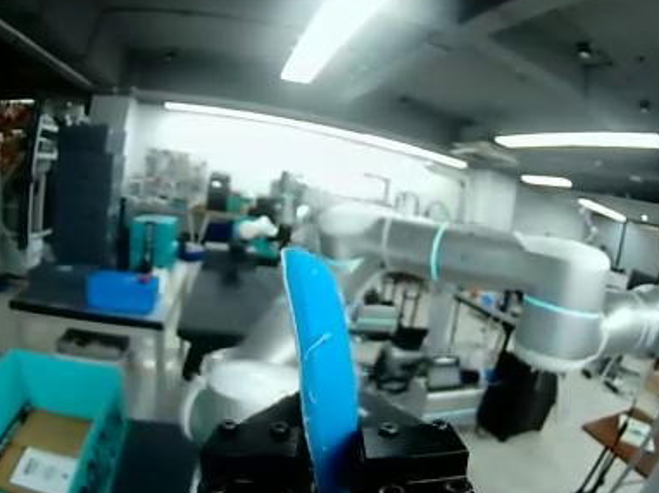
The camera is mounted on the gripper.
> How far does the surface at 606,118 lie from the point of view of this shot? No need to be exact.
Roughly 3.21 m
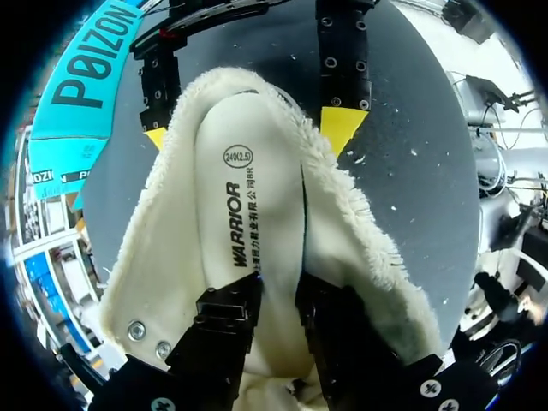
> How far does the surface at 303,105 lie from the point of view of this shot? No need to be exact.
Roughly 0.10 m
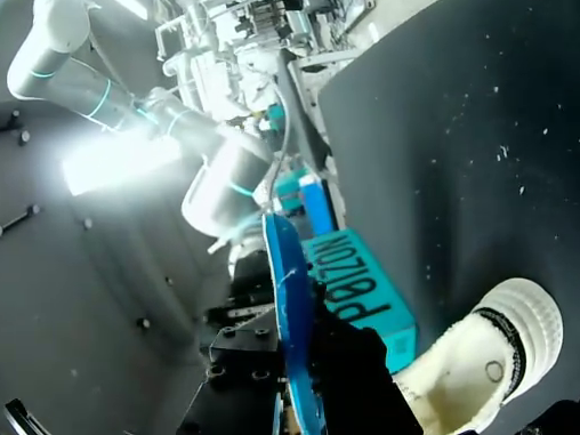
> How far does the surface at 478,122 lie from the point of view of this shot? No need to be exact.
Roughly 0.11 m
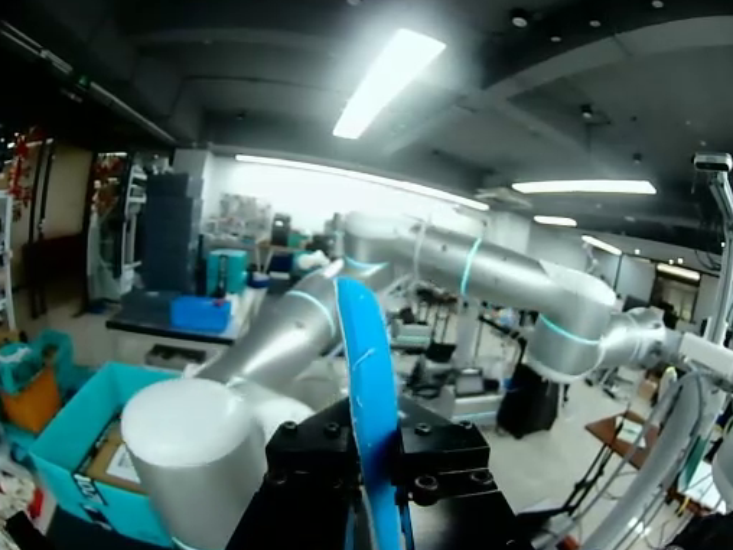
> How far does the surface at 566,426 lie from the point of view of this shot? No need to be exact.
Roughly 2.02 m
